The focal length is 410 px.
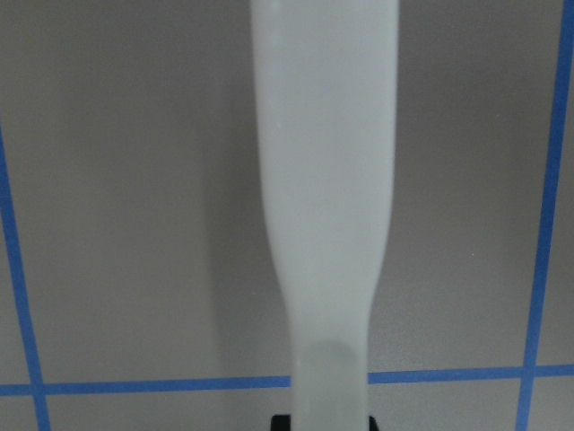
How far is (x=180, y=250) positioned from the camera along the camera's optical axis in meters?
0.310

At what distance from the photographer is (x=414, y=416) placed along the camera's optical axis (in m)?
0.346

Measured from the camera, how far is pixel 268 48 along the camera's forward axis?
0.356 feet

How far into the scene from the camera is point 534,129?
0.959 feet

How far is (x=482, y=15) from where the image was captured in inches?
10.80

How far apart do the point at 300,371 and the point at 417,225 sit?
212 mm

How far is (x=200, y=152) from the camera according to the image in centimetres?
29.3

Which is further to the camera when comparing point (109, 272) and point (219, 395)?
point (219, 395)

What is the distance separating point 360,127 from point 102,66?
0.772 feet

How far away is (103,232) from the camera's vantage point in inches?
12.01

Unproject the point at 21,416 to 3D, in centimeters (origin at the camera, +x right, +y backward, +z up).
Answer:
(-22.0, -34.0, -16.7)

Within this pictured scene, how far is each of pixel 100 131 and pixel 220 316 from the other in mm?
161

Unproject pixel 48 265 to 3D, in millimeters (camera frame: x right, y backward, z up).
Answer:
(-179, -310, -38)

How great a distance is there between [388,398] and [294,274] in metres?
0.274

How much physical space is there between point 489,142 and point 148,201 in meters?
0.247

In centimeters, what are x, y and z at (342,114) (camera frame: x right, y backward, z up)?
(1.4, -10.7, 2.6)

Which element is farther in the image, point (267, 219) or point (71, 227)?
point (71, 227)

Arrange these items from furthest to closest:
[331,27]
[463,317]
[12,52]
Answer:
1. [463,317]
2. [12,52]
3. [331,27]

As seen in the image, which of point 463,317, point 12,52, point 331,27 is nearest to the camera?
point 331,27

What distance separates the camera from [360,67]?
4.18 inches

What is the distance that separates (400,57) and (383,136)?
0.194 meters

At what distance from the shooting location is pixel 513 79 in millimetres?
284

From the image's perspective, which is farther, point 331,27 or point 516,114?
point 516,114
